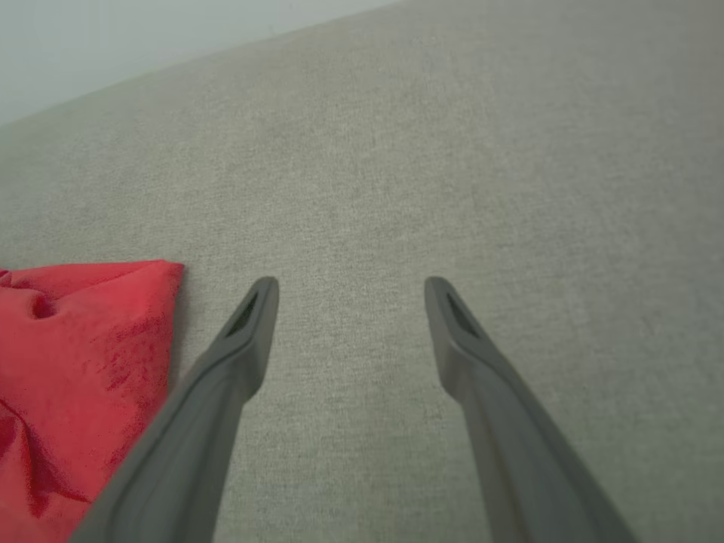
1. How far back from the lens is point [710, 158]? In meters, please. Answer in JSON.
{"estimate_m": 0.195}
2. How far back from the lens is point [651, 456]? In meters, please. Answer in JSON.
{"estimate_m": 0.144}
3. How far back from the lens is point [186, 286]? In meters, please. Answer in JSON.
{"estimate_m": 0.216}
4. How far back from the lens is point [43, 411]? In meters, please. Answer in JSON.
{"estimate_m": 0.177}
5. How far back from the lens is point [263, 492]? In meters, please. Answer in JSON.
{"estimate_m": 0.166}
6. How far back from the lens is point [128, 401]? In meters, please. Answer in JSON.
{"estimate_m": 0.173}
7. What distance is point [182, 174] from the camera at? In meters, please. Answer in JSON.
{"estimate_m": 0.271}
8. What's the spatial distance between point [263, 492] and point [710, 158]? In meters, please. Answer in JSON.
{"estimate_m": 0.283}
